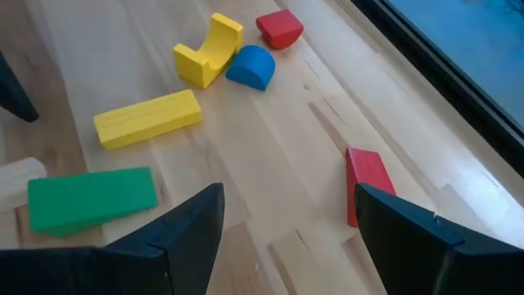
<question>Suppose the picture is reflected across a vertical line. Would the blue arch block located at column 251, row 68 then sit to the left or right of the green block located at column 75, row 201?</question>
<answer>left</answer>
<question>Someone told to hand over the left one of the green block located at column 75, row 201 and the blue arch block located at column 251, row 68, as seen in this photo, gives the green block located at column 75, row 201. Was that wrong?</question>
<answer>no</answer>
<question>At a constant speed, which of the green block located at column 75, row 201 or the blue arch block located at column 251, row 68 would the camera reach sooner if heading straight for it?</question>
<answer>the green block</answer>
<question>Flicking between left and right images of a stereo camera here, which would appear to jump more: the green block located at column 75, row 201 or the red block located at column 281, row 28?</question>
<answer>the green block</answer>
